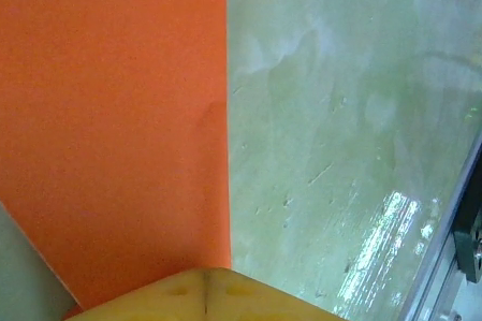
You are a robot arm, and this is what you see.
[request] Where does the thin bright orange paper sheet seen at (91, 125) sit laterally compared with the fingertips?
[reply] 1.8 centimeters left
